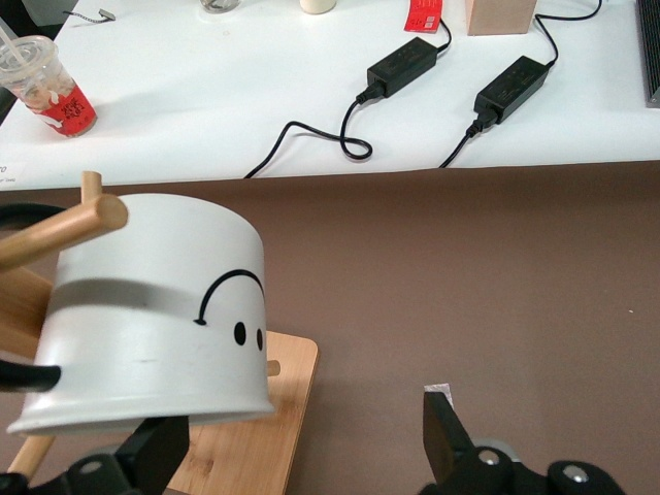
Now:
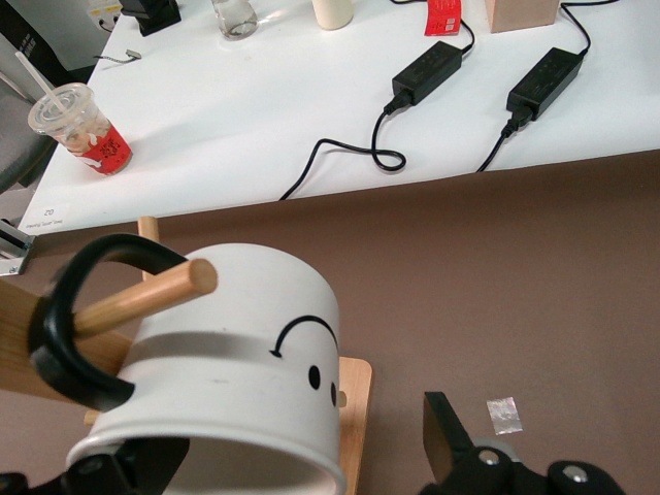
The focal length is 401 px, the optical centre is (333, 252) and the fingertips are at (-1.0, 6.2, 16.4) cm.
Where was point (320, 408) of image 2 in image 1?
[245, 364]
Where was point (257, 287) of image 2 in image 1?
[187, 238]
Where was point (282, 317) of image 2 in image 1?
[210, 271]
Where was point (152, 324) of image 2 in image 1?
[70, 266]
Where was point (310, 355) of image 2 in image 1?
[237, 311]
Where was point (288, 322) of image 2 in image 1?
[216, 277]
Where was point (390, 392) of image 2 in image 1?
[333, 372]
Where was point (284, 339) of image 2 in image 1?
[211, 296]
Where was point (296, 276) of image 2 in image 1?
[227, 229]
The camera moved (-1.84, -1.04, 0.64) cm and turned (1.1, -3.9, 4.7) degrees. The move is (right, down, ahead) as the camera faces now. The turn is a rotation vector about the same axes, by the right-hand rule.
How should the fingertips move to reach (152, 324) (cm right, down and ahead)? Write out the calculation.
In image 1: (70, 266)
Lens distortion: small
Without the rotation = (70, 266) rotated by (-1.1, 3.9, -4.7) degrees = (109, 293)
Disparity in x = 109 - 152 = -43 px
Pixels from centre = 109 - 333 = -224 px
Depth = (focal length × move right - pixels from centre × move ahead) / disparity = (401 × (-1.84) - (-224) × 0.64) / (-43) = (-737.84 - (-143.36)) / (-43) = -594.48 / (-43) = 13.8 cm
Right of the camera = (x - centre x) × depth / focal length = (152 - 333) × 13.8 / 401 = -6.2 cm
Down from the camera = (y - centre y) × depth / focal length = (324 - 252) × 13.8 / 401 = 2.5 cm
Offset = (right, down, depth) - fingertips = (-6.2, 2.5, 13.8) - (-1.0, 6.2, 16.4) = (-5.2, -3.7, -2.6) cm
Between the fingers? no
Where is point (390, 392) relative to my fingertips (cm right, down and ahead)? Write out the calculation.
In image 1: (333, 372)
Lens distortion: small
Without the rotation = (333, 372) rotated by (-1.1, 3.9, -4.7) degrees = (371, 379)
Disparity in x = 371 - 390 = -19 px
Pixels from centre = 371 - 333 = 38 px
Depth = (focal length × move right - pixels from centre × move ahead) / disparity = (401 × (-1.84) - 38 × 0.64) / (-19) = (-737.84 - 24.32) / (-19) = -762.16 / (-19) = 40.1 cm
Right of the camera = (x - centre x) × depth / focal length = (390 - 333) × 40.1 / 401 = 5.7 cm
Down from the camera = (y - centre y) × depth / focal length = (392 - 252) × 40.1 / 401 = 14.0 cm
Offset = (right, down, depth) - fingertips = (5.7, 14.0, 40.1) - (-1.0, 6.2, 16.4) = (6.7, 7.8, 23.7) cm
Between the fingers? no
